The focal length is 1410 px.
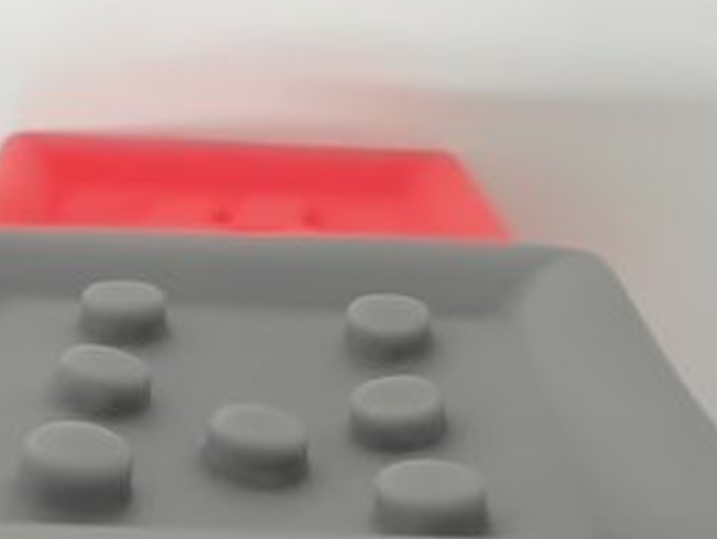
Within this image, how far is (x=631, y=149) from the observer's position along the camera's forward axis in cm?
17.1

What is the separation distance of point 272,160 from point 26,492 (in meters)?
0.093

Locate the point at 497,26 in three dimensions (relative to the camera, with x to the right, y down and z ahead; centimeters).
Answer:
(1.6, -2.8, 16.5)

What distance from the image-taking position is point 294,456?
0.258ft

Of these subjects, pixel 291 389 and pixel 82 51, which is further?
pixel 82 51

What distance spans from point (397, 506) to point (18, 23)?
105mm

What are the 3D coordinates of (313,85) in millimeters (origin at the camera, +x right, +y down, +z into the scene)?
(-5, -22, 166)

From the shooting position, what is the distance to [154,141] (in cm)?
16.6

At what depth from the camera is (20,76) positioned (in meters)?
0.163

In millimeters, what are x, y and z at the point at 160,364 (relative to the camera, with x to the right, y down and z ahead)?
(-13, 6, 92)

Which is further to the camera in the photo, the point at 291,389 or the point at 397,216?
the point at 397,216

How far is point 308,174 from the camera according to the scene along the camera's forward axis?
16.0cm

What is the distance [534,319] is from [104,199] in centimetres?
6.4

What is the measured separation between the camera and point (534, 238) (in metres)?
0.173

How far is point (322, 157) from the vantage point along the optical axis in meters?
0.165

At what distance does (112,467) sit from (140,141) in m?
0.095

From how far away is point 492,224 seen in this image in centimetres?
14.3

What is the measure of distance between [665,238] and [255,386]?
95 mm

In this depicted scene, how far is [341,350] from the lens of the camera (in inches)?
3.80

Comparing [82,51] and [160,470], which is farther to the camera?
[82,51]

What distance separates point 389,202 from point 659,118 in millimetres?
38
